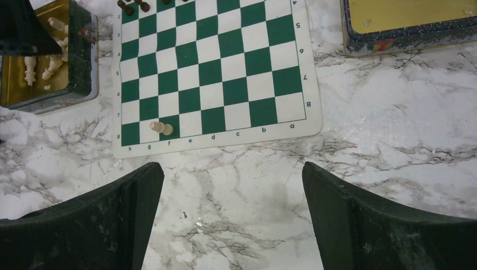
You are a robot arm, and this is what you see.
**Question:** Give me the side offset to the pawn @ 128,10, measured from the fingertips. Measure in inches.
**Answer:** 7.5 inches to the left

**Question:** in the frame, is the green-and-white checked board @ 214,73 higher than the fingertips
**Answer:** yes

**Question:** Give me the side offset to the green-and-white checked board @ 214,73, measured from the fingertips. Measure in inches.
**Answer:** 1.3 inches to the left

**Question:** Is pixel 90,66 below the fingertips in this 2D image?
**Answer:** no

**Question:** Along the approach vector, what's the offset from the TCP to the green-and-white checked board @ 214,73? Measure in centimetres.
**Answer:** around 22.5 centimetres

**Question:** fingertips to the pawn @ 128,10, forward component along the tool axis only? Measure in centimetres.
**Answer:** around 36.3 centimetres

